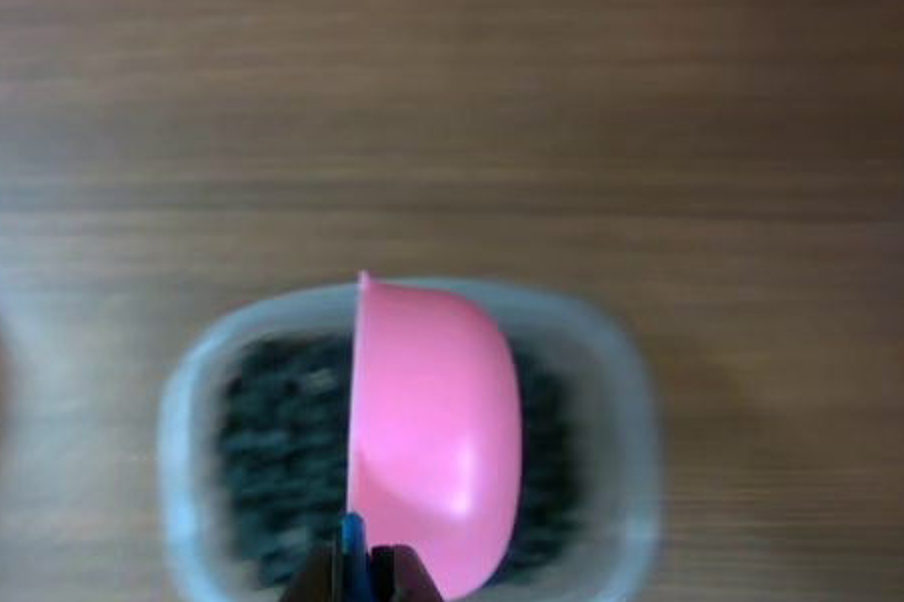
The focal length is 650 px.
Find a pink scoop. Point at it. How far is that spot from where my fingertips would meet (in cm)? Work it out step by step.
Where the fingertips would meet: pixel (362, 577), depth ≈ 9.5 cm
Pink scoop: pixel (435, 437), depth ≈ 13.2 cm
Ahead = object depth − fingertip depth = 13.2 − 9.5 = 3.7 cm
Right of the fingertips ≈ 1.5 cm
Down from the fingertips ≈ -1.5 cm
Distance = √(ahead² + right² + down²) = √(3.7² + 1.5² + (-1.5)²) = 4.3 cm
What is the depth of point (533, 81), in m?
0.30
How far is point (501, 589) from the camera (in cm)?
23.4
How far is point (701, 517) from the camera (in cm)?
27.8
